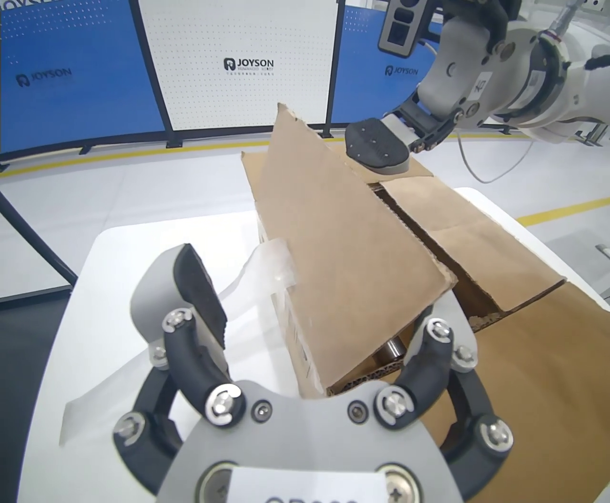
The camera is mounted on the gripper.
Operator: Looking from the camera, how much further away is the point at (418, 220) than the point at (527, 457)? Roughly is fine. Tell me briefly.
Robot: Just about 17 cm.
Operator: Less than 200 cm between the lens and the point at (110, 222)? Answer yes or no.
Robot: yes
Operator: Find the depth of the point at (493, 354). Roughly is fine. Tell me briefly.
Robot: About 17 cm.
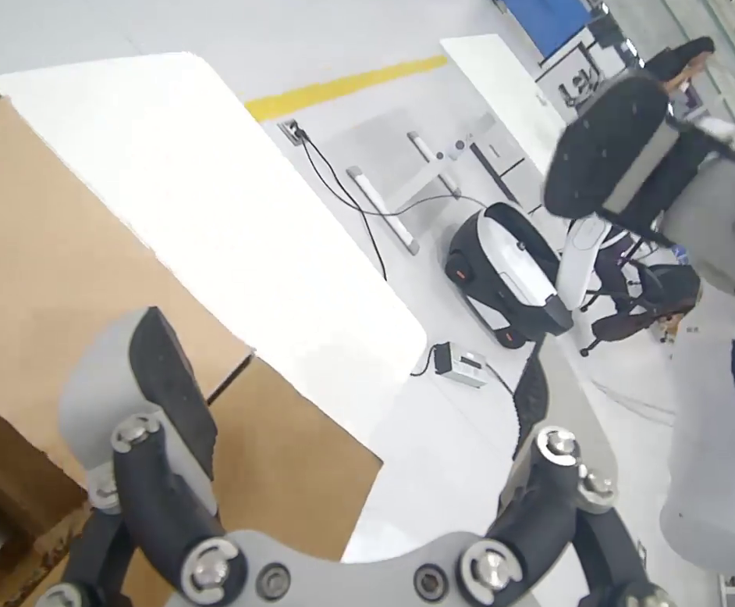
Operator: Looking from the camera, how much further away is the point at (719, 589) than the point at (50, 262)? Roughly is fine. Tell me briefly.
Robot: Just about 221 cm.
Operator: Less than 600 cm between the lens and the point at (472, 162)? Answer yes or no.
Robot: yes
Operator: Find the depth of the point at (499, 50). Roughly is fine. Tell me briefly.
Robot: About 166 cm.
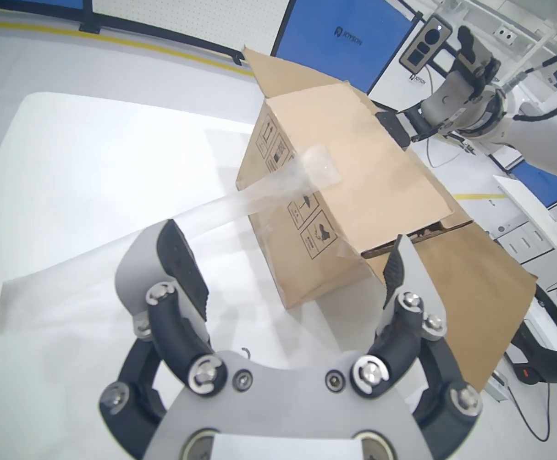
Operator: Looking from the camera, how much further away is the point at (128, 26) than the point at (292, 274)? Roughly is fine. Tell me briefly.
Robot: Just about 132 cm.
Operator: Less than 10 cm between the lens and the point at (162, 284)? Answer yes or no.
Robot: yes
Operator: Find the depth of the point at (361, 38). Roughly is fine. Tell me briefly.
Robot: About 215 cm.
